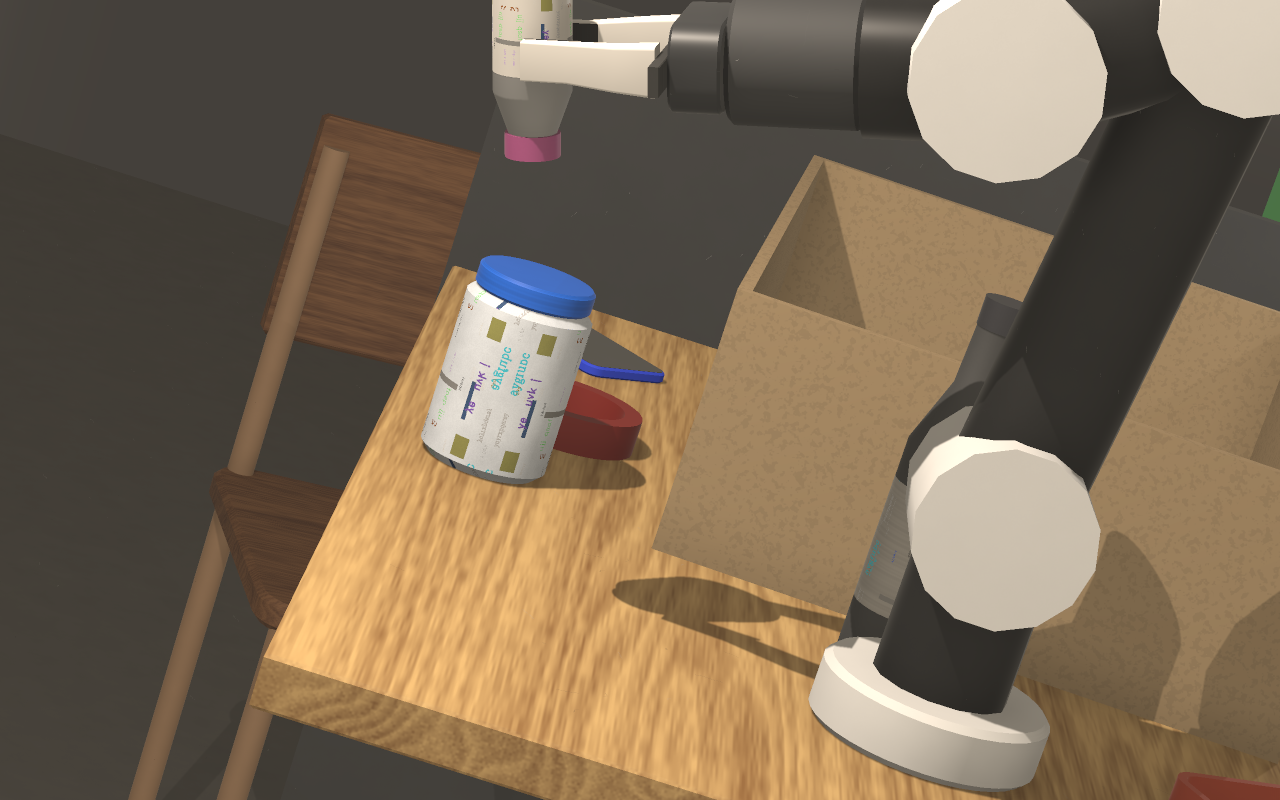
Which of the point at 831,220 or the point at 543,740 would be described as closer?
the point at 543,740

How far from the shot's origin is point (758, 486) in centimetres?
207.9

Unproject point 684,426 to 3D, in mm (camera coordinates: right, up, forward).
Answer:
(31, -19, 2414)

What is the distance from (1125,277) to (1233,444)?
2.854ft

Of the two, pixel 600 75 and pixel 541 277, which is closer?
pixel 600 75

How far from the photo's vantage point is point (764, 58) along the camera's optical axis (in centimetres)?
176.4

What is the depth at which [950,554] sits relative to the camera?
1816 mm

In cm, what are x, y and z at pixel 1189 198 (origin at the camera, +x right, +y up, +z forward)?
(28.6, 10.5, 178.5)

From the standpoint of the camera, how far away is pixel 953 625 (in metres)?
1.842

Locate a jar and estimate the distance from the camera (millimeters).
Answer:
(509, 370), 2104 millimeters

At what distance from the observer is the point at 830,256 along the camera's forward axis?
8.677ft

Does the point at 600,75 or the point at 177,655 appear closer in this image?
the point at 600,75

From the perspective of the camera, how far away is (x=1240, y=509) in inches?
80.52

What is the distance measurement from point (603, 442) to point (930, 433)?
1.299 ft

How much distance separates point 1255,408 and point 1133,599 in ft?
1.968

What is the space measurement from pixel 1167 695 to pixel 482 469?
440 mm

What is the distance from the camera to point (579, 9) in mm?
2776

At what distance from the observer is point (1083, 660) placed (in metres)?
2.076
